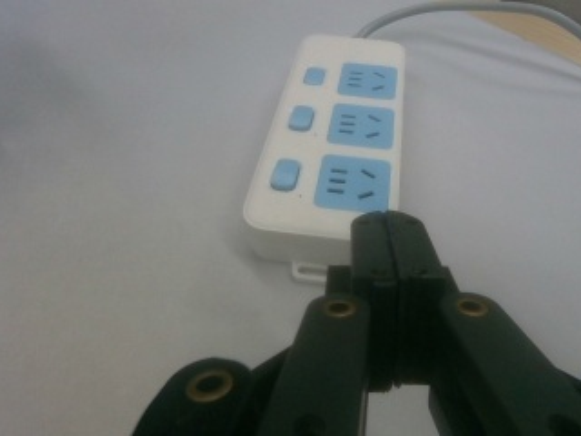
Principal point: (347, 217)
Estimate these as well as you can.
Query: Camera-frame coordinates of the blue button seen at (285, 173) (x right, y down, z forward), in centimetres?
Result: (-3.0, -2.1, 19.0)
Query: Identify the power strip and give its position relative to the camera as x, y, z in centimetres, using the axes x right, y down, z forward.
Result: (-1.1, -1.9, 19.1)
